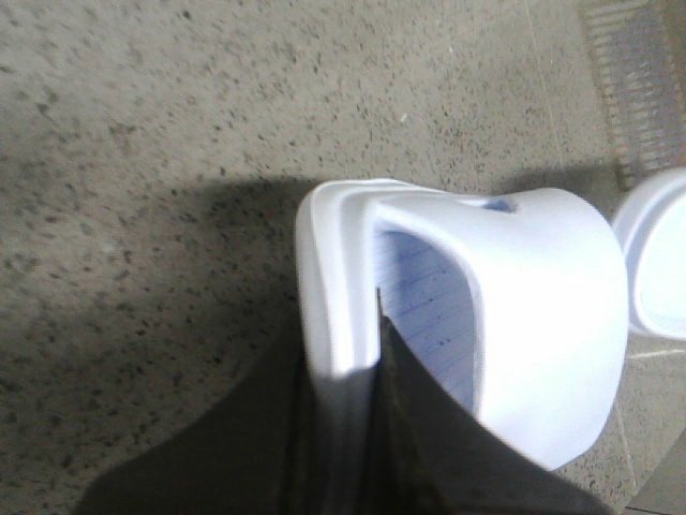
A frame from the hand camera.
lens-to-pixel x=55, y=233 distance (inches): 5.4
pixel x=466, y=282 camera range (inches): 6.3
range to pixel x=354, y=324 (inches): 4.2
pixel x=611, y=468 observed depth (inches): 12.6
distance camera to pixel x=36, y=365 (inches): 5.1
